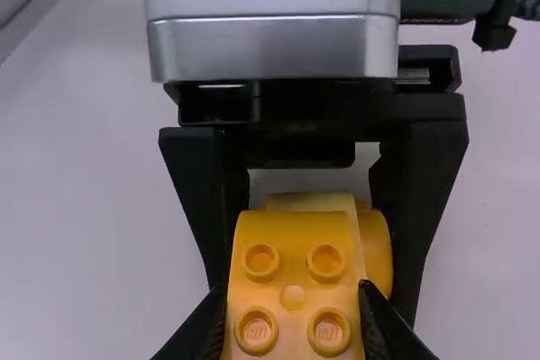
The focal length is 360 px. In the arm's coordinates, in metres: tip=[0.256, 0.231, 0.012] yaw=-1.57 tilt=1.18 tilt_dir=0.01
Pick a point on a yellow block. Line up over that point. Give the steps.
Yellow block: at (299, 263)
Where the gripper would land: (292, 302)
Error right in the image ≈ 0.002 m
Error up in the image ≈ 0.005 m
Image right, in the arm's axes = (cos(yaw), sin(yaw)) = (cos(-1.57), sin(-1.57)) = (0.001, -1.000)
Image up, in the arm's axes = (-sin(yaw), cos(yaw)) = (1.000, 0.001)
Move = error right · image right + error up · image up = 0.002 · (0.001, -1.000) + 0.005 · (1.000, 0.001) = (0.005, -0.002) m
Goal = tip + move = (0.256, 0.231) + (0.005, -0.002) = (0.261, 0.229) m
Distance to move = √(0.005² + (-0.002)²) = 0.005 m
Lined up to begin with (within 0.02 m)? 0.005 < 0.02, so yes
